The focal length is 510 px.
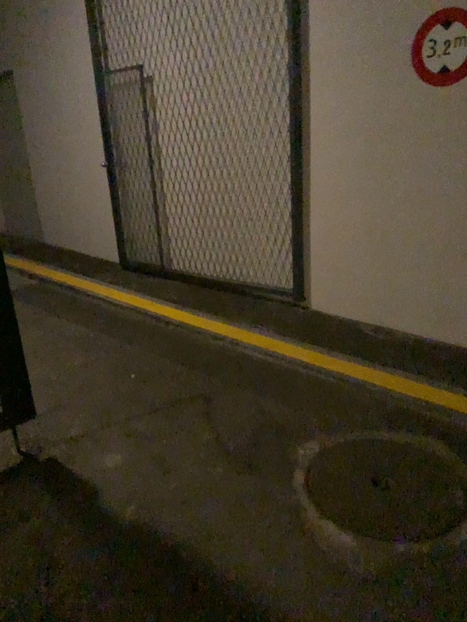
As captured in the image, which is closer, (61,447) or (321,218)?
(61,447)

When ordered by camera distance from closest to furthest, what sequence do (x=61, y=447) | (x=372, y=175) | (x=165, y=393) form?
(x=61, y=447)
(x=165, y=393)
(x=372, y=175)

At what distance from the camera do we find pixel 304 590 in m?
1.70

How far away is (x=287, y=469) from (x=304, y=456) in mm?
119

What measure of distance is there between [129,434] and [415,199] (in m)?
2.21

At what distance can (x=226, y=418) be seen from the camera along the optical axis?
2.73 metres

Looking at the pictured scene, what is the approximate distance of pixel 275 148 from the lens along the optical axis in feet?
12.5

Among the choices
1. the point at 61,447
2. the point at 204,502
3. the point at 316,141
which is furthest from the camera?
the point at 316,141

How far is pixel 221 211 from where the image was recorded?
440 cm

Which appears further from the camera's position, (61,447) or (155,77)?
(155,77)

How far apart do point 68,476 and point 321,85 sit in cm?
284

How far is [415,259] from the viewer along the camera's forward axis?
3295mm

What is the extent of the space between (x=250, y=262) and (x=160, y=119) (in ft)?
5.15

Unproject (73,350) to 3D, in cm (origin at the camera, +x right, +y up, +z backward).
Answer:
(-115, -33, -369)

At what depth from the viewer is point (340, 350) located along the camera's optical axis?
132 inches

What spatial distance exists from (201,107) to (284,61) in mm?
918

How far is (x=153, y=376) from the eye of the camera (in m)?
3.23

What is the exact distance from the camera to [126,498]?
2.17 m

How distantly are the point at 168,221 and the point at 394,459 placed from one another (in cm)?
330

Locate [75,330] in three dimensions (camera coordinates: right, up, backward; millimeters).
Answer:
(-1248, -209, -4055)

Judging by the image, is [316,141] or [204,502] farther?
[316,141]

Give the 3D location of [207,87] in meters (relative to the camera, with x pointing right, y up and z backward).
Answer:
(-0.21, 1.76, -4.14)

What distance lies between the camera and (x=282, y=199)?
3904 millimetres
